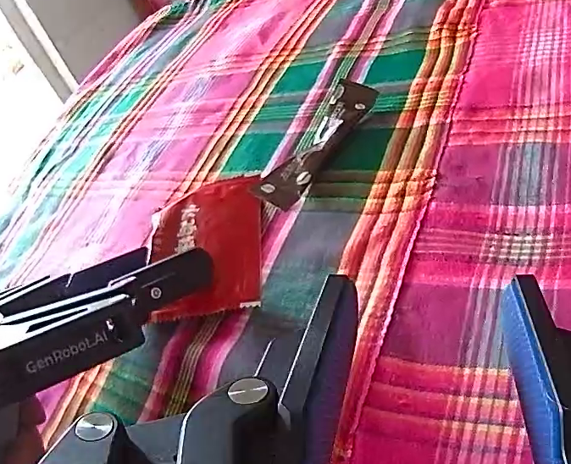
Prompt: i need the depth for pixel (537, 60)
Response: around 25.2 cm

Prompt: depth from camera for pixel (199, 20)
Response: around 55.4 cm

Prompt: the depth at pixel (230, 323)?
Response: around 24.1 cm

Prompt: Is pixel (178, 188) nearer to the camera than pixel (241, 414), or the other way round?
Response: pixel (241, 414)

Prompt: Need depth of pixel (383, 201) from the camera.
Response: around 24.3 cm

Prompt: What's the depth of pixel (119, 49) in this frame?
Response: around 61.9 cm

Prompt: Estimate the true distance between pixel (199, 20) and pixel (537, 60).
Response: around 41.1 cm

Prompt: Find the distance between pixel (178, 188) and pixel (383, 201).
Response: around 15.2 cm

